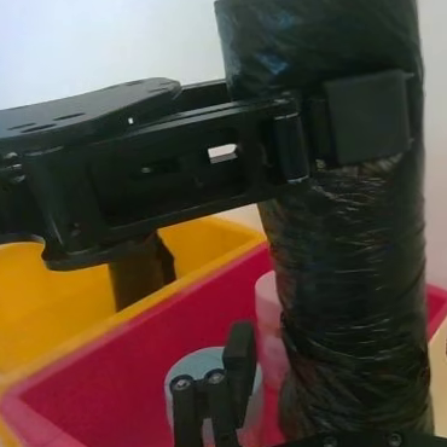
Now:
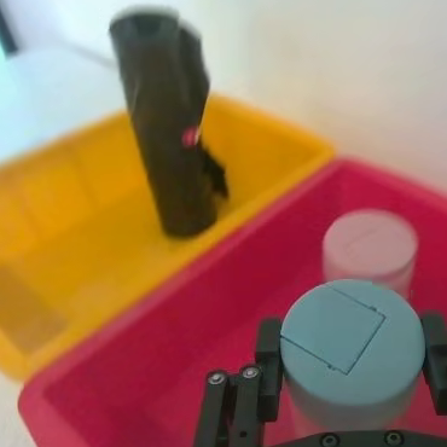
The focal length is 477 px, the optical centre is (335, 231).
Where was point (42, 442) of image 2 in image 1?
[17, 429]
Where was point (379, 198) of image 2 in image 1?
hidden
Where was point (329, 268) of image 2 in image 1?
[258, 306]
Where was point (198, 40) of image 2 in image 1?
hidden
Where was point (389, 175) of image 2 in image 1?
hidden
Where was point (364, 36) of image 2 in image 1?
hidden
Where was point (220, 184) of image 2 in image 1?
[168, 270]
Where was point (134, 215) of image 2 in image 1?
[88, 302]
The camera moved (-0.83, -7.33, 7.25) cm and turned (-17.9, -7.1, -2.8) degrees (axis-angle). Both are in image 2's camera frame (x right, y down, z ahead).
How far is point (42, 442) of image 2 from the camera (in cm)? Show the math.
Same point in image 1: (17, 429)
Lens distortion: too large to triangulate
Depth ~ 18.9 cm
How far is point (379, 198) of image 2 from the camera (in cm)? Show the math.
Same point in image 1: hidden, so can't triangulate
Depth ~ 32.5 cm
